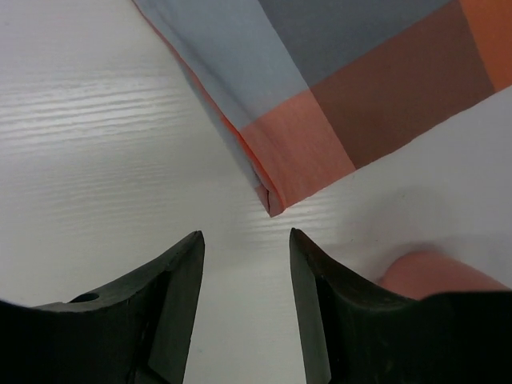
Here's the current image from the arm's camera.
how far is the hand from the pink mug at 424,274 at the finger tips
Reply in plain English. About 13.7cm.
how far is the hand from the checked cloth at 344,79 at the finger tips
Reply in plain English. About 11.7cm.
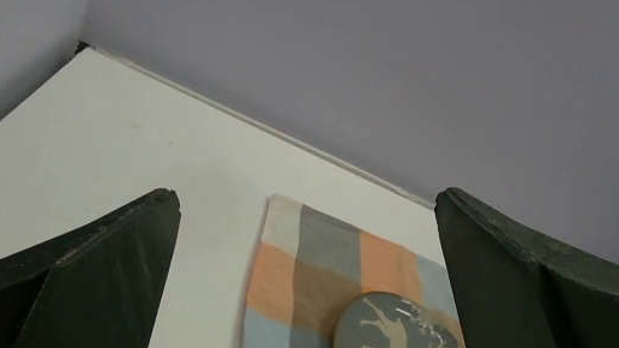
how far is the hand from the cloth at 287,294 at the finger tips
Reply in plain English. About 43.7cm.
